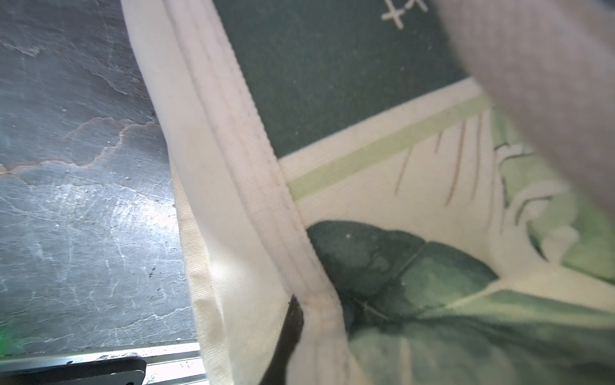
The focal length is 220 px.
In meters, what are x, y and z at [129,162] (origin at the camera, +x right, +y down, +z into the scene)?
(-0.125, -0.016, 0.152)

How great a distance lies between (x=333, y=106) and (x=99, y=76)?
0.518 feet

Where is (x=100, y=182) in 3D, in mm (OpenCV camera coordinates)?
(-141, -3, 146)

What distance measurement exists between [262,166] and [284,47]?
34mm

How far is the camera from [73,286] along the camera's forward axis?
0.155 m

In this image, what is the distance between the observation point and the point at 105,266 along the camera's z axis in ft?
0.529

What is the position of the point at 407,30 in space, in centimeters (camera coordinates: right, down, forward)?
(3.2, -4.6, 6.7)

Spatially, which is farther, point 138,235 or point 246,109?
point 138,235

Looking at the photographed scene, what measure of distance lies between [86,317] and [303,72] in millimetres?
232

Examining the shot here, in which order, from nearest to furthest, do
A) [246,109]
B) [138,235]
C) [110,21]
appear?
[246,109]
[110,21]
[138,235]

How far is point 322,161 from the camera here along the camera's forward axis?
66mm

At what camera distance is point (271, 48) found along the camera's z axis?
64 mm

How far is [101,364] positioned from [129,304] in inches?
2.00

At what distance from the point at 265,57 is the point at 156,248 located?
0.178m

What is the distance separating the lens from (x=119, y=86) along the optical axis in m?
0.138

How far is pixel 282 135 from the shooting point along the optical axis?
0.214 feet

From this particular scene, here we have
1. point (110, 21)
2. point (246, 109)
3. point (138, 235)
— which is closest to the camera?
point (246, 109)

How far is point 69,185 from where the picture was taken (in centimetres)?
13.9

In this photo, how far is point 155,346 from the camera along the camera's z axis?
0.651 feet

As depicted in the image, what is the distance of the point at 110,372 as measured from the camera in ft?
0.579

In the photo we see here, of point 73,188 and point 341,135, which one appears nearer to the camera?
point 341,135

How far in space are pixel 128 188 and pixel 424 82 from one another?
0.190 m

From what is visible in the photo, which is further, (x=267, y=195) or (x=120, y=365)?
(x=120, y=365)
